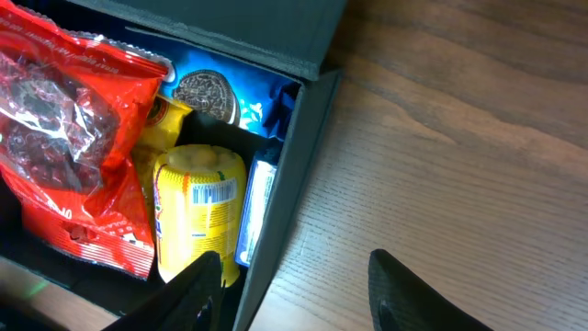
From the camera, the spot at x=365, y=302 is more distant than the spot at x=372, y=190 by 3.5 centimeters.
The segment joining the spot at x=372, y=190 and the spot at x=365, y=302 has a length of 9.7 centimeters.
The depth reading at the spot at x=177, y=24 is 10.9 centimeters.
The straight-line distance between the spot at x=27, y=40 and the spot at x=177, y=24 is 9.6 centimeters.
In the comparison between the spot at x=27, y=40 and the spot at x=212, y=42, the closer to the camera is the spot at x=212, y=42.
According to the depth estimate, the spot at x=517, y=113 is 15.8 centimeters from the camera.
